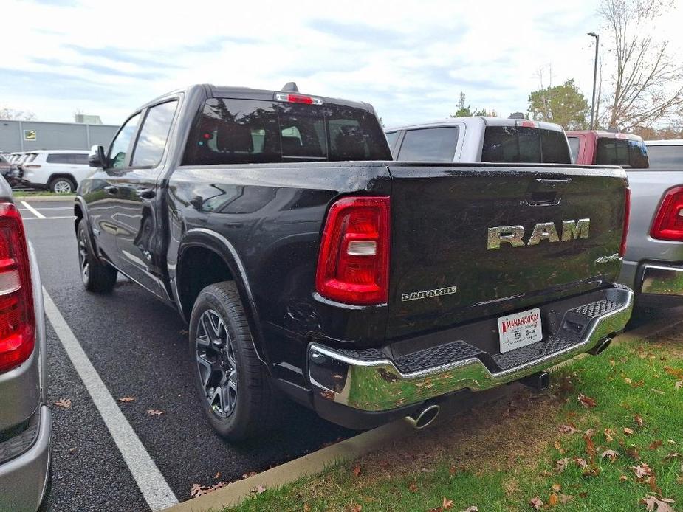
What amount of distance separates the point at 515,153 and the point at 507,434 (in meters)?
3.74

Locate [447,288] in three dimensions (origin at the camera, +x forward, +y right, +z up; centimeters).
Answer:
(236, 47, -14)

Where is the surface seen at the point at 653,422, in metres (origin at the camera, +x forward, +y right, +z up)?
(3.17, 1.86, -0.99)

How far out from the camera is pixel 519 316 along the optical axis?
2.74m

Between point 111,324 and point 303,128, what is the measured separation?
2.68 meters

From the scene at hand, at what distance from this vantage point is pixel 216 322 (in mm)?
3088

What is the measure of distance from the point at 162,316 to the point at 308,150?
2.44 metres

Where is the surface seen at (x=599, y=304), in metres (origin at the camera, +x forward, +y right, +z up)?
(3.14, 1.52, -0.29)

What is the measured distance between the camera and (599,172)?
9.80 ft

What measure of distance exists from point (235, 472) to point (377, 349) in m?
1.22

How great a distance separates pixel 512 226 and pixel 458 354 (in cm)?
67

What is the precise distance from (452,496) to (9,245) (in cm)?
213

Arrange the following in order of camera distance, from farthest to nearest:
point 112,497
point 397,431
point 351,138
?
point 351,138, point 397,431, point 112,497

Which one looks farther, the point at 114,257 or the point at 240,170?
the point at 114,257

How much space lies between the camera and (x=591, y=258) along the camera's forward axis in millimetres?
3066

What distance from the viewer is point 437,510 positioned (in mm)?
2443

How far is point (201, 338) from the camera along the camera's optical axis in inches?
127

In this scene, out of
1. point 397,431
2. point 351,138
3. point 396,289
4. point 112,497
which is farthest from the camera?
point 351,138

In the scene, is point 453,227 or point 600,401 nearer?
point 453,227

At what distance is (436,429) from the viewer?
315 centimetres

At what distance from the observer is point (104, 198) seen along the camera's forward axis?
15.9 feet

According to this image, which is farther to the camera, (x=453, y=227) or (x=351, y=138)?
(x=351, y=138)

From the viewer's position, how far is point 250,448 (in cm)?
304
